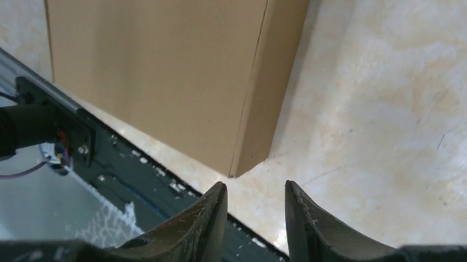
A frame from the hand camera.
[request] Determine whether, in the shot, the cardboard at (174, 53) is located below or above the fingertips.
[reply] above
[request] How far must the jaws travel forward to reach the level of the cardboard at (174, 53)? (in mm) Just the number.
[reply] 124
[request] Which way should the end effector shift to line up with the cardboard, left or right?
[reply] left
